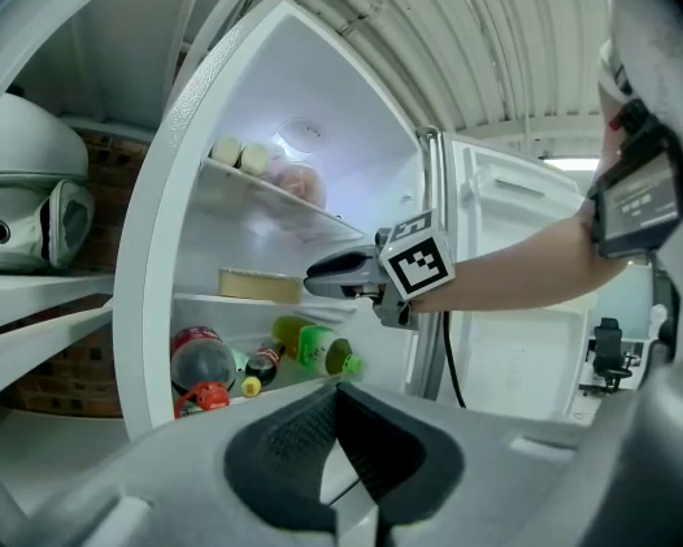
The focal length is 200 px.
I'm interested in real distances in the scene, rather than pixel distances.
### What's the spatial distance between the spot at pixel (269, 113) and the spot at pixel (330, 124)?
Close to 14.1 cm.

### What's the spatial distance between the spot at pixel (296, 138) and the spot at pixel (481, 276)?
Close to 50.2 cm.

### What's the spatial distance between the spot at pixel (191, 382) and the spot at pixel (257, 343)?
Close to 37.1 cm.

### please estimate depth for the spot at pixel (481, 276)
About 20.9 cm from the camera.

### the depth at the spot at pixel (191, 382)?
Its depth is about 20.1 cm.

